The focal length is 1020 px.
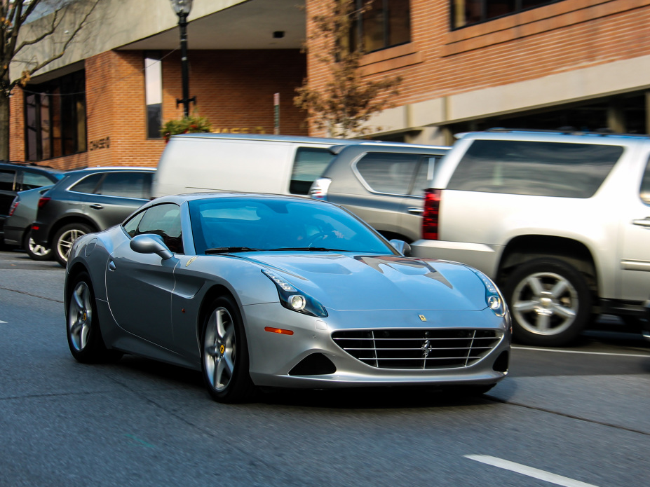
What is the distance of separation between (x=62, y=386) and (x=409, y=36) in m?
17.1

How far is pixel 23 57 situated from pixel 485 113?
31716mm

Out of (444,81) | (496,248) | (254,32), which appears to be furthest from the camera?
(254,32)

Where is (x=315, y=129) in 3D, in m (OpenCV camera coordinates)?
(-0.19, -2.42, 21.78)

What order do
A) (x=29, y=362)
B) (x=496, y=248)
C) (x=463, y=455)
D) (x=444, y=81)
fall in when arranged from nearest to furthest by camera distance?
(x=463, y=455)
(x=29, y=362)
(x=496, y=248)
(x=444, y=81)

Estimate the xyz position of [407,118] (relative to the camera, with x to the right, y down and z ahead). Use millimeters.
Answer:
(1868, -2833, 22990)

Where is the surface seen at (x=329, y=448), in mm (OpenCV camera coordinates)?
(26, 1080, 5382)

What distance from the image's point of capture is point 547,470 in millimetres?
5002

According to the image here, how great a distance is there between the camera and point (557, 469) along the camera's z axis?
5.03 metres

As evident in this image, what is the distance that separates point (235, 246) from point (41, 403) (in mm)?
1655

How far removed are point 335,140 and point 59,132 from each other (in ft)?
104

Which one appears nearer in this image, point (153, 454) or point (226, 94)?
point (153, 454)

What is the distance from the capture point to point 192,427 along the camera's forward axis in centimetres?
590

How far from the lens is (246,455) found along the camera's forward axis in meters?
5.22

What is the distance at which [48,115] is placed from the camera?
45953 millimetres

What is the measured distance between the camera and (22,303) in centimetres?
1252

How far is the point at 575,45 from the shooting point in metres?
18.3

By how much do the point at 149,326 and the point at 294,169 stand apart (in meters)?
7.52

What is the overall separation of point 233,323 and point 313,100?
14970mm

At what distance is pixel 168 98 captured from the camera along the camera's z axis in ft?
126

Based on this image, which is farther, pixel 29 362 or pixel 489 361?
pixel 29 362

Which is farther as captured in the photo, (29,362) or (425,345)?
(29,362)

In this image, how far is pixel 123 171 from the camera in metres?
18.4
